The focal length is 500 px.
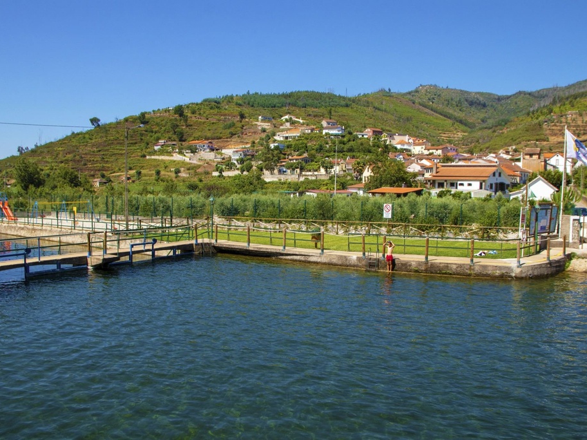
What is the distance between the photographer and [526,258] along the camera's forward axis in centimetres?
2638

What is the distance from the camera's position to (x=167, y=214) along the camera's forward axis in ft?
175

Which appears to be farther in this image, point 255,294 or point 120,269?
point 120,269

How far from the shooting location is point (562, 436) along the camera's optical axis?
32.8 ft

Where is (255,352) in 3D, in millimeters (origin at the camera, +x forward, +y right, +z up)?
(14392, -1086, -3780)

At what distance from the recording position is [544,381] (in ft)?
41.4

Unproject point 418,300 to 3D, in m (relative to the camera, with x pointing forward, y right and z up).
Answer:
(20.38, 5.08, -3.27)

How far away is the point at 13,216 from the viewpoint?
177ft

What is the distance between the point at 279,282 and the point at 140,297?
6.51 metres

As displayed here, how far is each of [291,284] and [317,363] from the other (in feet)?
33.4

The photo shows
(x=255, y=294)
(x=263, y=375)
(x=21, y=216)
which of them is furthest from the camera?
(x=21, y=216)

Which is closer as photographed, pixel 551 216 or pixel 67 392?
pixel 67 392

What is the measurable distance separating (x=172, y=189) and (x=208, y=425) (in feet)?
230

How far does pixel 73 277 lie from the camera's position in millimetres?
25438

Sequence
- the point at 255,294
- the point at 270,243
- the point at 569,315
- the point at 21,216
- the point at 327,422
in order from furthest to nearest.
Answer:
the point at 21,216
the point at 270,243
the point at 255,294
the point at 569,315
the point at 327,422

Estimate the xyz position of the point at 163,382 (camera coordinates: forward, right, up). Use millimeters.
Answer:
(12300, -3160, -3981)

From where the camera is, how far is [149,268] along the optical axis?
28.5 m

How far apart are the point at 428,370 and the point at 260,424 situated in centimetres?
505

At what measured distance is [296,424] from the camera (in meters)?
10.4

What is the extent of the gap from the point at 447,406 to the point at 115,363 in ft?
28.0

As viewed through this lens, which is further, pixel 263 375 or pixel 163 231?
pixel 163 231

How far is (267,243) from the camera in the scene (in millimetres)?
34579

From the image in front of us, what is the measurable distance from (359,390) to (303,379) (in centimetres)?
146
